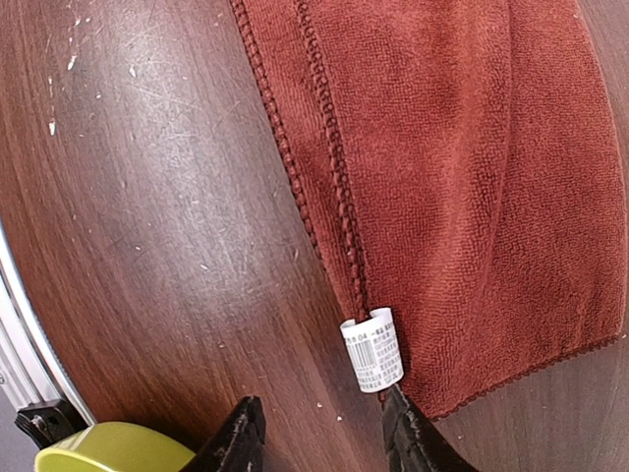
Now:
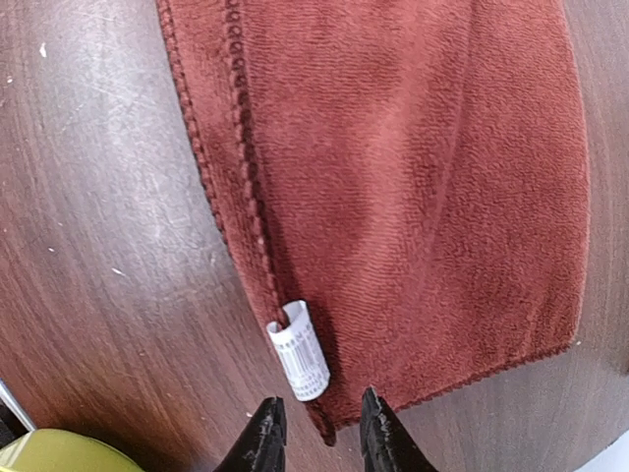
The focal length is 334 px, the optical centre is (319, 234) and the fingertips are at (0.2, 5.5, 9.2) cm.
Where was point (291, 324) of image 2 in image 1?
[366, 321]
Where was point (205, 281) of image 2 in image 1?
[288, 275]
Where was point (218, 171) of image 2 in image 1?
[308, 181]
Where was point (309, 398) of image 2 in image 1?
[373, 390]
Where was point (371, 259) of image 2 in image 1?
[449, 261]
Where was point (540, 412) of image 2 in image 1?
[590, 408]
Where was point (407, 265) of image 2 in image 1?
[479, 263]
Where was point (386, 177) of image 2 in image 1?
[458, 189]
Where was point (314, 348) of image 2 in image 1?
[391, 346]
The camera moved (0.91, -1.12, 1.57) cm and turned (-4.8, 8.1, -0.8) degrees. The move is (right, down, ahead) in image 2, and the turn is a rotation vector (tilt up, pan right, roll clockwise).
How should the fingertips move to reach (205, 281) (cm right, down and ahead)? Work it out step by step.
Match in image 1: (288, 275)
Lens distortion: too large to triangulate
Depth by eye ≈ 10.7 cm
Right of the camera ≈ -3.8 cm
Down from the camera ≈ 1.6 cm
From the fingertips = (right, down, depth) - fingertips = (-3.8, 1.6, 10.7) - (0.2, 5.5, 9.2) = (-4.0, -3.9, 1.5) cm
If I closed now, would that point be between the fingertips? no
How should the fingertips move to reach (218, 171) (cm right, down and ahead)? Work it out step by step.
Match in image 1: (308, 181)
Lens distortion: too large to triangulate
Depth by eye ≈ 9.8 cm
Right of the camera = (x - centre x) · depth / focal length = (218 - 319) · 9.8 / 334 = -3.0 cm
Down from the camera = (y - centre y) · depth / focal length = (171 - 234) · 9.8 / 334 = -1.8 cm
From the fingertips = (right, down, depth) - fingertips = (-3.0, -1.8, 9.8) - (0.2, 5.5, 9.2) = (-3.2, -7.3, 0.6) cm
If I closed now, would that point be between the fingertips? no
